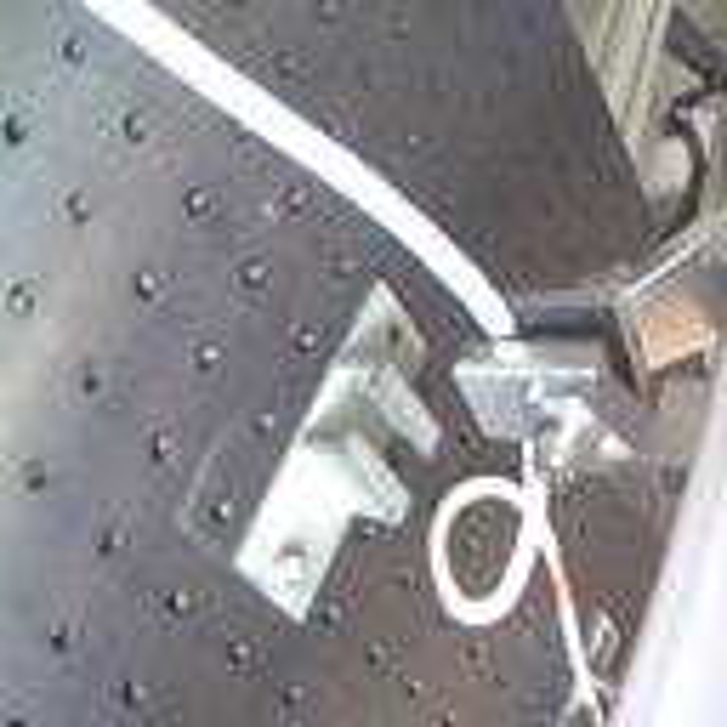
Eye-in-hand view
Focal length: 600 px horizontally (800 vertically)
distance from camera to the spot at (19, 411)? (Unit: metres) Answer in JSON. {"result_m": 0.137}
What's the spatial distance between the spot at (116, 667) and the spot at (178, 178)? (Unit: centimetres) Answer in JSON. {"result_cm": 10.6}
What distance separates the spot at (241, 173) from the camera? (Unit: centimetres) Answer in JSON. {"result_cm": 17.7}
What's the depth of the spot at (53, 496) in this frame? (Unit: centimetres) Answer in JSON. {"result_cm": 14.2}
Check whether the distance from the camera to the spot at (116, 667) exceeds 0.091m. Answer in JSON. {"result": true}
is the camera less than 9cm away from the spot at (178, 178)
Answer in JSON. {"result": false}
